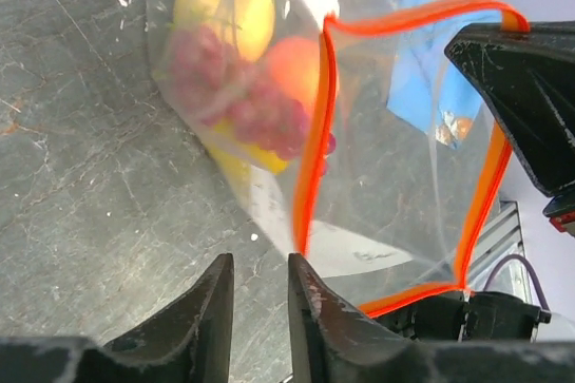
**Along the approach axis only, how far from the fingertips to the yellow fruit @ [215, 2]?**
Roughly 0.285 m

**The yellow fruit @ [215, 2]: left or right of the hand?**
Left

